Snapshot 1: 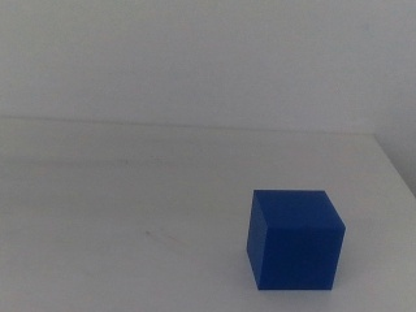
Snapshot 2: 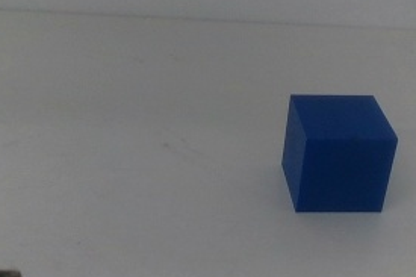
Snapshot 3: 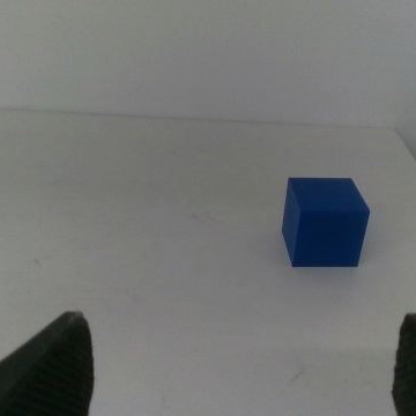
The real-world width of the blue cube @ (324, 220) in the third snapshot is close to 66 millimetres.
